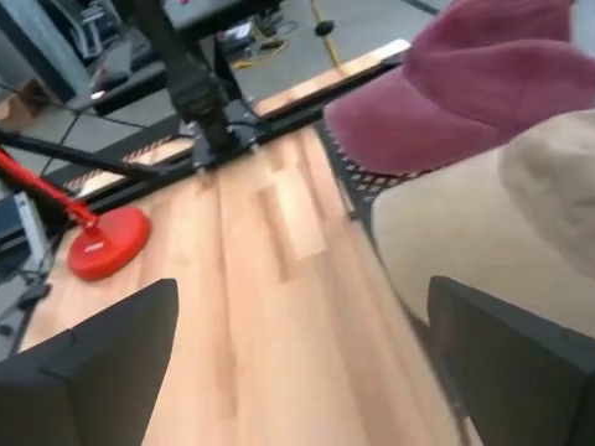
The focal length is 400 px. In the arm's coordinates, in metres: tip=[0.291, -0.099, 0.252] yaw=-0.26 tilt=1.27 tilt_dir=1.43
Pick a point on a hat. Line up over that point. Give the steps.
Hat: pixel (492, 74)
Spot straight below the gripper: below the picture
Gap right in the picture ~ 0.137 m
Gap up in the picture ~ 0.220 m
Picture right, in the arm's axes = (cos(yaw), sin(yaw)) = (cos(-0.26), sin(-0.26)) = (0.966, -0.257)
Picture up, in the arm's axes = (-sin(yaw), cos(yaw)) = (0.257, 0.966)
Move = gap right * picture right + gap up * picture up = 0.137 * (0.966, -0.257) + 0.220 * (0.257, 0.966) = (0.189, 0.177) m
Goal = tip + move = (0.291, -0.099) + (0.189, 0.177) = (0.480, 0.078) m
Distance to move = sqrt(0.189**2 + 0.177**2) = 0.259 m
Already lined up (within 0.02 m)? 0.259 >= 0.02, so no
